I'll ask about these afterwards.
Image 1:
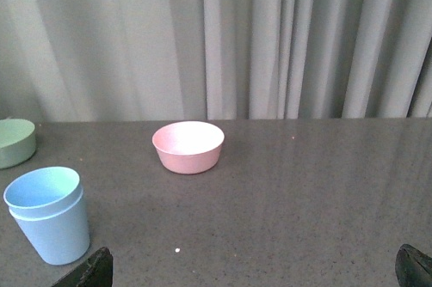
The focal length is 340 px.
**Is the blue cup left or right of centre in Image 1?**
Left.

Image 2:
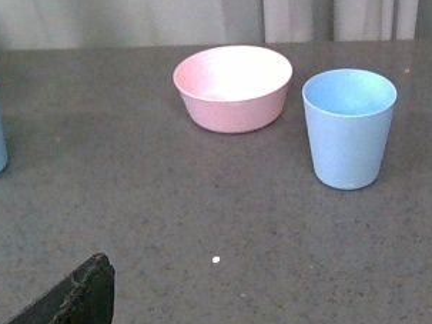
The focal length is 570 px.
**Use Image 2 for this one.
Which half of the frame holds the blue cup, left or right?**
Right.

